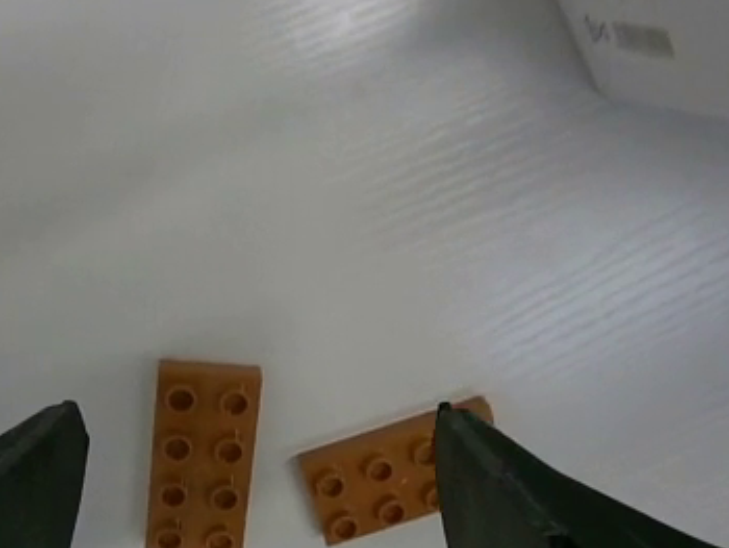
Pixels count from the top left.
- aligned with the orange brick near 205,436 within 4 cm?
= No.
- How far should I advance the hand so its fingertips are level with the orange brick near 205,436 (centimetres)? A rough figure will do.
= 5
